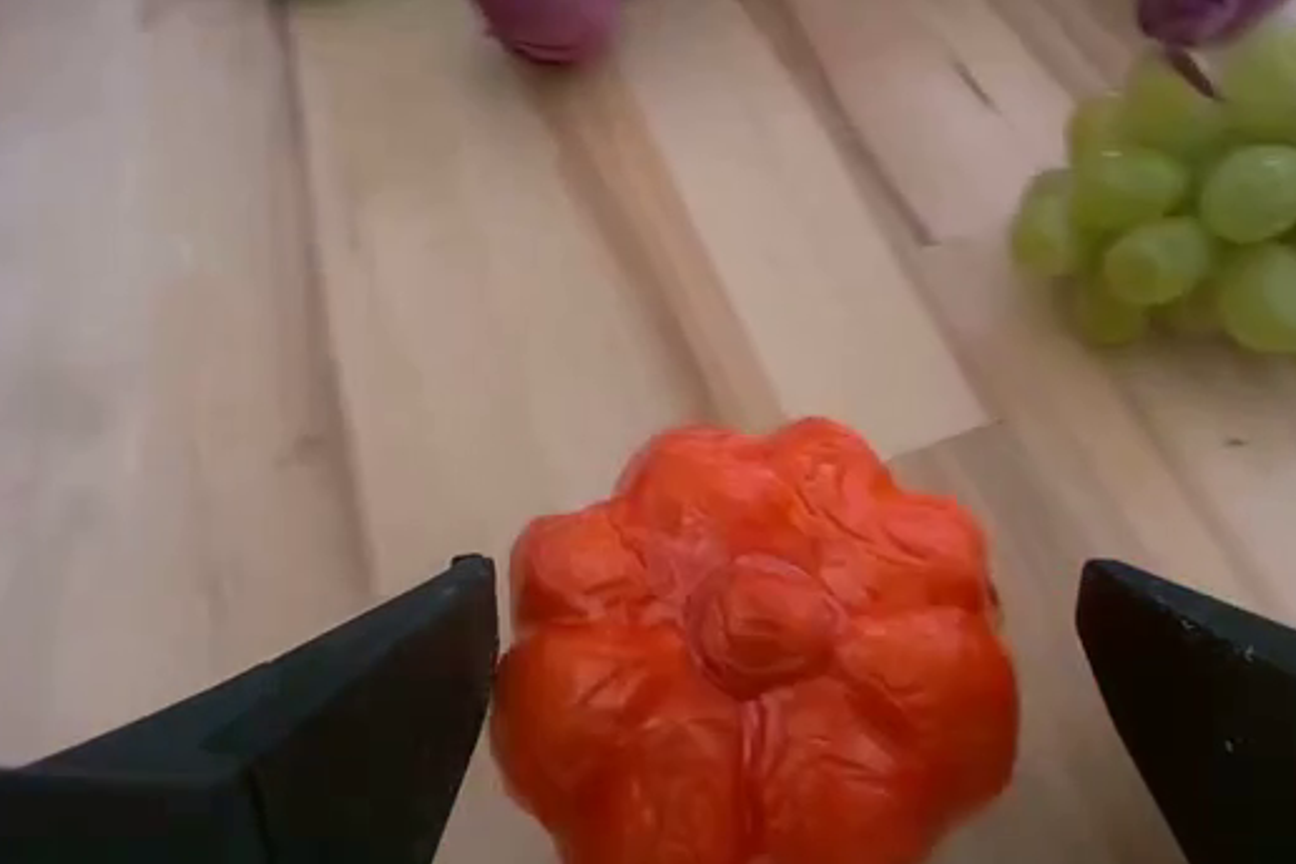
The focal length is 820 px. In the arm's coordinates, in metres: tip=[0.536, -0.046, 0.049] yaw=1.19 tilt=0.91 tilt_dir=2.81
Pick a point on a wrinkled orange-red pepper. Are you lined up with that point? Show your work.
Wrinkled orange-red pepper: at (757, 651)
Spot straight below the gripper: (802, 588)
Error right in the picture ~ -0.007 m
Error up in the picture ~ -0.010 m
Picture right, in the arm's axes = (cos(yaw), sin(yaw)) = (cos(1.19), sin(1.19)) = (0.372, 0.928)
Picture up, in the arm's axes = (-sin(yaw), cos(yaw)) = (-0.928, 0.372)
Move = error right * picture right + error up * picture up = -0.007 * (0.372, 0.928) + (-0.010) * (-0.928, 0.372) = (0.007, -0.010) m
New position = tip + move = (0.536, -0.046) + (0.007, -0.010) = (0.543, -0.056) m
Length of the move = sqrt(0.007**2 + (-0.010)**2) = 0.012 m
Lined up (within 0.02 m)? 0.012 < 0.02, so yes
